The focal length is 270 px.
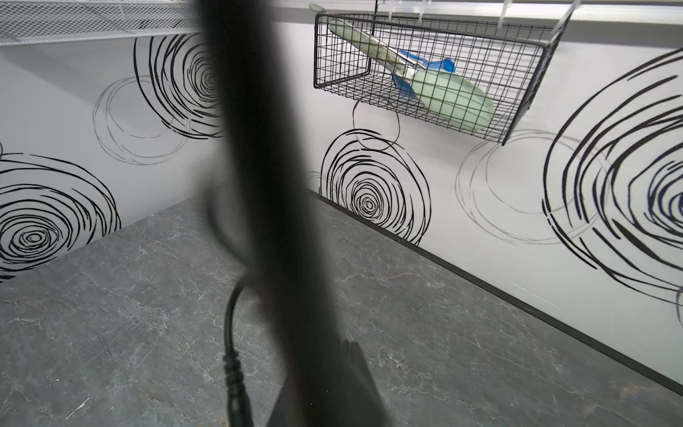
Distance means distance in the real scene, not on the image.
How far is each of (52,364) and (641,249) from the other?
850 millimetres

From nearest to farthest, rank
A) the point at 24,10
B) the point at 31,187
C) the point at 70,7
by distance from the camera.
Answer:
the point at 24,10 → the point at 70,7 → the point at 31,187

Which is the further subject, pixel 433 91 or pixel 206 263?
pixel 206 263

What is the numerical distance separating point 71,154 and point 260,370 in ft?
1.86

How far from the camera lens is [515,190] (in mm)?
472

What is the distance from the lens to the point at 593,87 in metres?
0.36

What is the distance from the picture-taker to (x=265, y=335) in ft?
1.38

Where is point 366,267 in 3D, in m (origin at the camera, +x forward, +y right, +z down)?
(0.542, 0.048, 0.101)

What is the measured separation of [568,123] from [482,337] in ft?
1.07

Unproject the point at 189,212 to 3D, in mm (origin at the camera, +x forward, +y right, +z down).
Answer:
(638, -379, -4)

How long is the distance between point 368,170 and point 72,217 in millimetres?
674

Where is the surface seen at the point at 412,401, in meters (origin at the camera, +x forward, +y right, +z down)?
(0.368, 0.094, 0.235)

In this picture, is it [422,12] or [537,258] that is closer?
[422,12]

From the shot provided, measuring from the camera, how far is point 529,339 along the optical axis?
45.2 cm

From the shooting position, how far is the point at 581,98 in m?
0.37

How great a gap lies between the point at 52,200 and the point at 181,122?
30.5 centimetres

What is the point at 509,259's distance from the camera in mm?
521

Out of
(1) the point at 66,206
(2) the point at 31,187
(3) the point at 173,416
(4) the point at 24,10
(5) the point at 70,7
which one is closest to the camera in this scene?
(3) the point at 173,416

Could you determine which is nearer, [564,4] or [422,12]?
[564,4]

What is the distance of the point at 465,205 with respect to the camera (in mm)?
536

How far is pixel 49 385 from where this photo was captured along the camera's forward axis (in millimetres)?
340

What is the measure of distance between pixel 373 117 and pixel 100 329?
0.61 m

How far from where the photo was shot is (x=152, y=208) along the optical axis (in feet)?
2.24
